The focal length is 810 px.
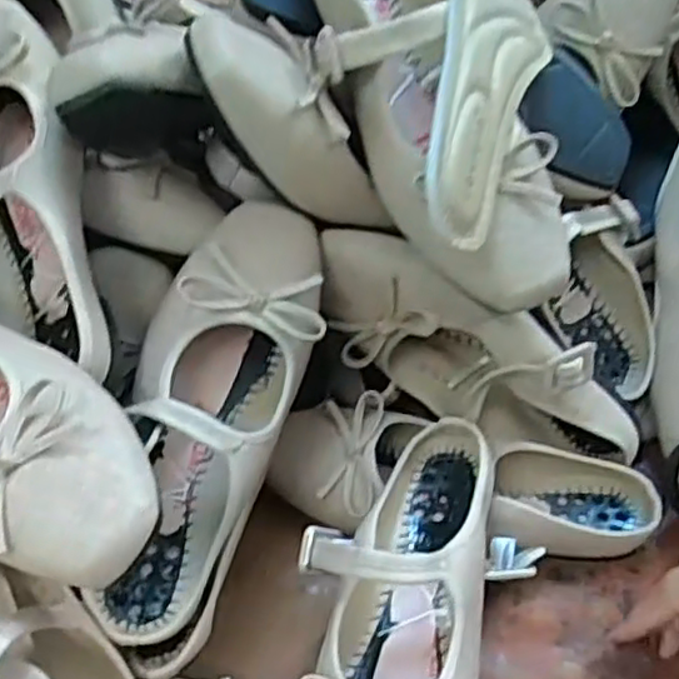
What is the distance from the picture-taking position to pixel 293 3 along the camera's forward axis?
0.477 metres

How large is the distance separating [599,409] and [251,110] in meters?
0.267

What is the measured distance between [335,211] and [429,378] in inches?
5.00

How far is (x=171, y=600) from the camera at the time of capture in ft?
1.314

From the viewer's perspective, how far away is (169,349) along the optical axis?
420 millimetres

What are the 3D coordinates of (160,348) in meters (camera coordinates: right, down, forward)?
(-0.092, 0.008, 0.421)

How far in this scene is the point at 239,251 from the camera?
0.440m

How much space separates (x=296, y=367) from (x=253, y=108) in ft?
0.401

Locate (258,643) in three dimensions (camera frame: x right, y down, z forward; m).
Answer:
(-0.048, 0.177, 0.446)

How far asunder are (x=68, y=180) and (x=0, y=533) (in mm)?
193

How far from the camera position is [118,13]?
1.754 feet

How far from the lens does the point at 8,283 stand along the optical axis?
17.82 inches

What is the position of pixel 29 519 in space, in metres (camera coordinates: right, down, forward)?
(-0.124, 0.073, 0.313)

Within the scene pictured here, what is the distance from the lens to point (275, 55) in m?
0.422

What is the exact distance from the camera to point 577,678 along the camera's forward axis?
1.458 feet

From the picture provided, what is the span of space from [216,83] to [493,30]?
0.142 m

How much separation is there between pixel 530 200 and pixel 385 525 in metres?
0.191

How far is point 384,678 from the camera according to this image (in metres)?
0.398
